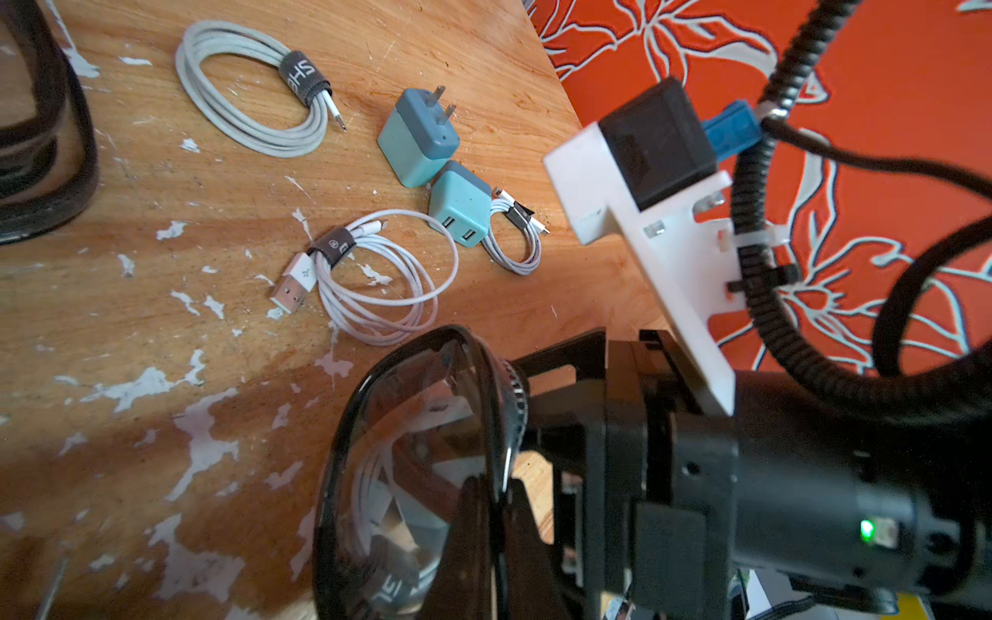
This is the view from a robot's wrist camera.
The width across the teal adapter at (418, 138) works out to 0.05m.
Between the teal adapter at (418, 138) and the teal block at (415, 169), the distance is 0.02m.
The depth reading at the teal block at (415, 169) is 0.23m.
